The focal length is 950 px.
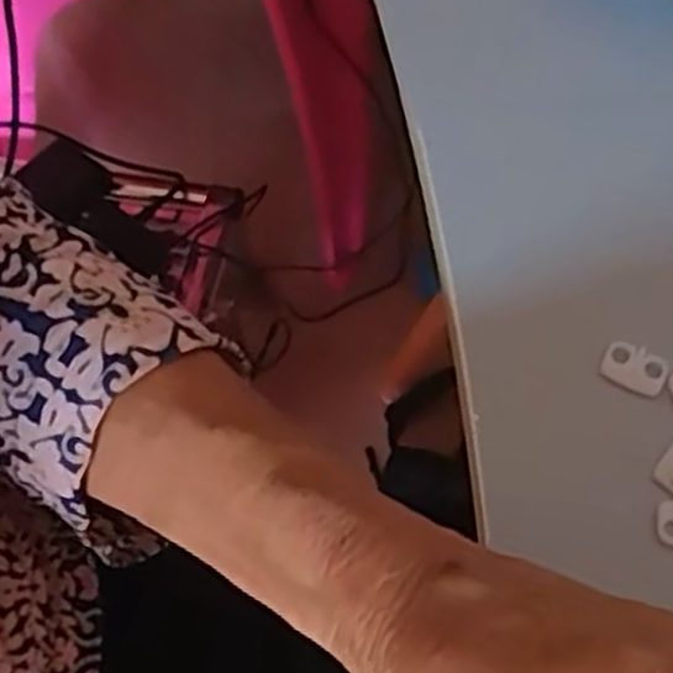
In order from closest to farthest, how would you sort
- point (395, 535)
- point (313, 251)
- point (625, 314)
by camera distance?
point (395, 535) < point (625, 314) < point (313, 251)

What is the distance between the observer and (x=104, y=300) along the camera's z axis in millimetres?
287

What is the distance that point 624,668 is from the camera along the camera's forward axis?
0.170 meters

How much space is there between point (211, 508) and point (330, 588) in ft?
0.155

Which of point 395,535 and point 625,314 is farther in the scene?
point 625,314

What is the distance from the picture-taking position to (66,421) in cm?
27.1

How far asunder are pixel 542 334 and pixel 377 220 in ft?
2.597

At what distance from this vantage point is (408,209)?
1.013 meters

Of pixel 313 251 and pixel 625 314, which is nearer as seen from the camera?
pixel 625 314

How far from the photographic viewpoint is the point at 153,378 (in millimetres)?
266

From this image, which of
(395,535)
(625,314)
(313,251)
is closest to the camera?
(395,535)

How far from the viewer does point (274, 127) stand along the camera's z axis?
1.501 metres

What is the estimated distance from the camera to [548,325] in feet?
0.909

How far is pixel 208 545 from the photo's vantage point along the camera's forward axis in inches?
9.93

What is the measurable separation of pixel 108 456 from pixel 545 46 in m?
0.224

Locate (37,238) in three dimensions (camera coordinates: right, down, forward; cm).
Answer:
(-9.2, -3.1, 30.3)

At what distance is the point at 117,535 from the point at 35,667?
2.54 inches

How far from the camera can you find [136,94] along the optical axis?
162.3cm

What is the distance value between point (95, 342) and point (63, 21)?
148.3 centimetres

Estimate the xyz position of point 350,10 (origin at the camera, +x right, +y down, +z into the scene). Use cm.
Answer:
(1.3, -29.5, 84.9)

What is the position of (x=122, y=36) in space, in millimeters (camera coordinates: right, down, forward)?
(-344, -489, 1560)

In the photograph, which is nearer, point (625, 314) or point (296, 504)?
point (296, 504)
